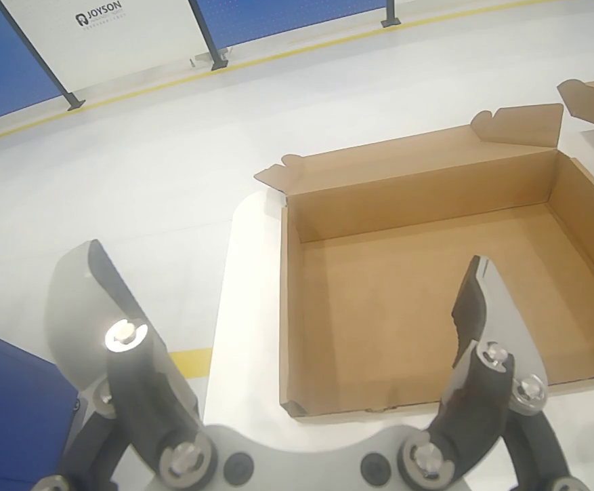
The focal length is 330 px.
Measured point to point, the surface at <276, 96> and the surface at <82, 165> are 1.48 m apart.
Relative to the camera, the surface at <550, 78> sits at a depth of 1.70 m.
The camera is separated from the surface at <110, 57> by 2.92 m.
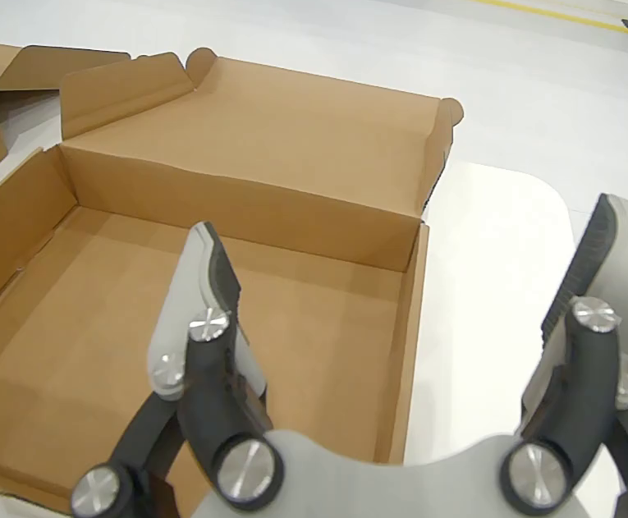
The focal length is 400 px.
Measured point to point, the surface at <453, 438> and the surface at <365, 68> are 1.89 m apart.
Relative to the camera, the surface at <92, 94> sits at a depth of 0.37 m.
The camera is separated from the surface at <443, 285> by 0.34 m.
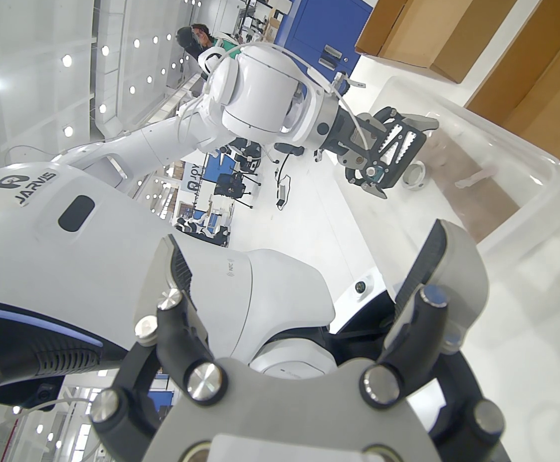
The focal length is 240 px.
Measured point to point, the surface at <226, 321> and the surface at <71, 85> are 5.55 m apart.
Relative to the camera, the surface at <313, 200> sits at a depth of 2.25 m.
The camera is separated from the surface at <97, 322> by 0.28 m.
